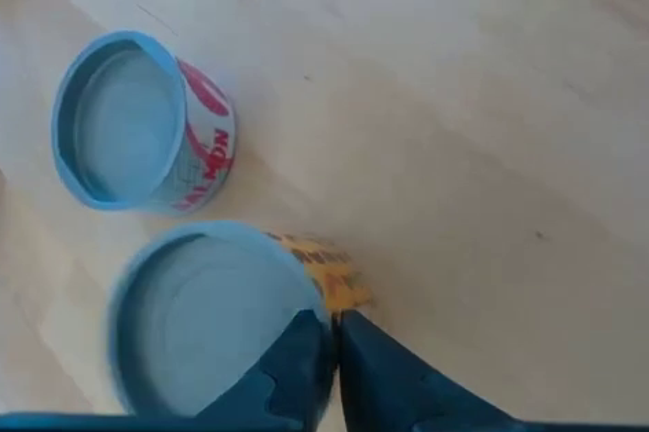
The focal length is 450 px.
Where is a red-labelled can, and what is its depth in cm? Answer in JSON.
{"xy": [138, 125], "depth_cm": 14.9}
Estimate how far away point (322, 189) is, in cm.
15.1
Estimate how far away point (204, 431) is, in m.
0.035
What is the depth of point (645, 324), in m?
0.118
